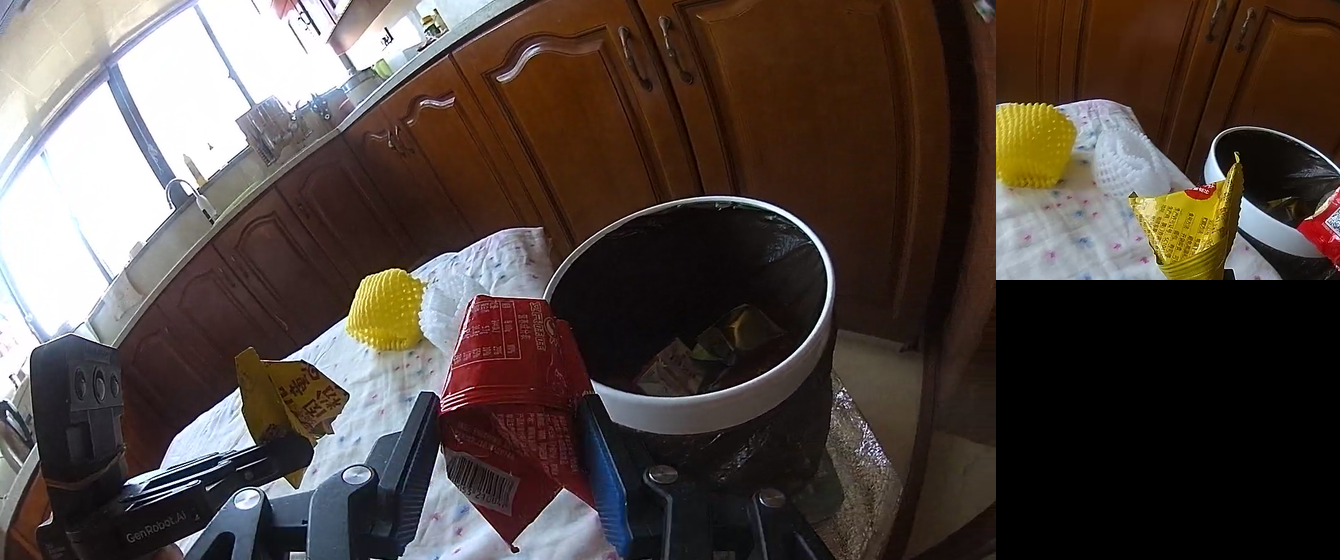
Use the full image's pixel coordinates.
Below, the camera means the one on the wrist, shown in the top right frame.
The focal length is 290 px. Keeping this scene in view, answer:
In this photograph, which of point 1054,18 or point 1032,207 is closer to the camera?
point 1032,207

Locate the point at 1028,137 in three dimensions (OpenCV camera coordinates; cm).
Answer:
(-13.7, -0.8, 26.2)

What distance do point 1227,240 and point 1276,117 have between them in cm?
65.2

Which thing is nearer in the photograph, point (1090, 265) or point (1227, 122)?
point (1090, 265)

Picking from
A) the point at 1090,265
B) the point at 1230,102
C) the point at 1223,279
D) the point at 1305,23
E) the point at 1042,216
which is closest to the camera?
the point at 1223,279

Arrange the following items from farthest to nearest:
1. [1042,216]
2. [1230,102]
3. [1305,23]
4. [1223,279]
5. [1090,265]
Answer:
[1230,102], [1305,23], [1042,216], [1090,265], [1223,279]

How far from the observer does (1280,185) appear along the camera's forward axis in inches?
15.80

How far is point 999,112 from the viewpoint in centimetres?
27.4

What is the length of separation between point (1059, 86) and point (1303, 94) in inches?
27.81

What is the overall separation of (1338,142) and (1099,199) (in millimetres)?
616

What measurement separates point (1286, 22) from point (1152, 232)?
61.6cm

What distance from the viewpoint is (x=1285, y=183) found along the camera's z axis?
1.307ft

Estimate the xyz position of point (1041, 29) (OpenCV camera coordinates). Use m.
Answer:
(-0.390, -0.353, 0.793)

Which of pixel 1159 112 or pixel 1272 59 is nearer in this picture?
pixel 1272 59

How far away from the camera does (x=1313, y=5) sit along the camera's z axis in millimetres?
521

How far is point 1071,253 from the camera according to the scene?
0.767 ft

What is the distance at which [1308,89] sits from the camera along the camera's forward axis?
620 millimetres

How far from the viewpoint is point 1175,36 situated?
679mm

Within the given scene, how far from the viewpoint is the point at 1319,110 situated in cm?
63.4

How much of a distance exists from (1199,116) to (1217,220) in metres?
0.682

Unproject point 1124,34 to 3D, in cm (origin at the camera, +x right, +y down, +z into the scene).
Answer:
(-11.7, -27.8, 72.0)

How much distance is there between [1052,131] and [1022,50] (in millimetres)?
756

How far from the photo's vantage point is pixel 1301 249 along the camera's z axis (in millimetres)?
234
